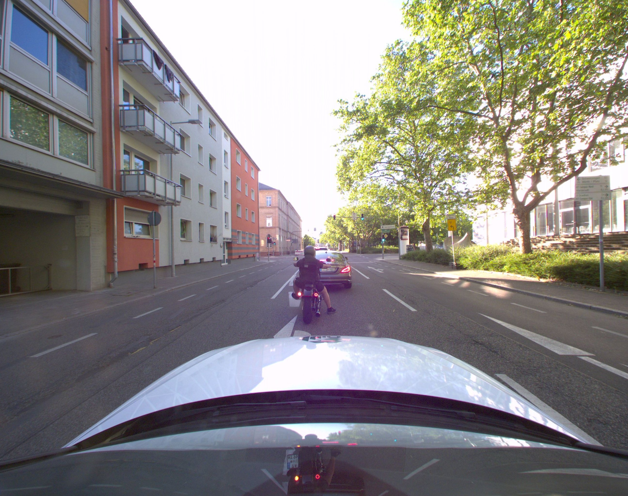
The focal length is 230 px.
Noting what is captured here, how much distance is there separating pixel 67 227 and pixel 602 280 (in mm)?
18766

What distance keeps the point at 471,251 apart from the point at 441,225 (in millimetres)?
7913

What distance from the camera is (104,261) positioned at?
30.8ft

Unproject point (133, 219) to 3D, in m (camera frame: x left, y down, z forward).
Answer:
(8.66, -1.24, 10.98)

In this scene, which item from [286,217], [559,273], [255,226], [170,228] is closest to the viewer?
[559,273]

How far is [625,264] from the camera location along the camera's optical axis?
709cm

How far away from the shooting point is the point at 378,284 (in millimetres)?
9530

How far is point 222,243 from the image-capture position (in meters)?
20.1

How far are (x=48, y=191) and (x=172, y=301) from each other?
5336 millimetres

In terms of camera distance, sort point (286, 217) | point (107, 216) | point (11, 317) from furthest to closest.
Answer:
point (286, 217) → point (107, 216) → point (11, 317)

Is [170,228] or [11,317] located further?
[170,228]

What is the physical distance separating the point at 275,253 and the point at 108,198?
39394 millimetres

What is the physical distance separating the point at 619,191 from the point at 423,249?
1430 cm

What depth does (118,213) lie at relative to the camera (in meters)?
9.89

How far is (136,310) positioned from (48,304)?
3067mm

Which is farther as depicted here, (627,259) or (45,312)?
(627,259)

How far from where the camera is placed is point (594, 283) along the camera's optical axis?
7.64m

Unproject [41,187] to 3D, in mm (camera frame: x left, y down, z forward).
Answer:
(8636, -1820, 7325)

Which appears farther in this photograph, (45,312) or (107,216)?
(107,216)

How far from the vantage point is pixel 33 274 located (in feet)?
29.9

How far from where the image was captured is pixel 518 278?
32.8 feet

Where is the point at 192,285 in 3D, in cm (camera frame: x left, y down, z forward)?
(574, 177, 1073)

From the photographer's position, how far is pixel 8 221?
9086mm
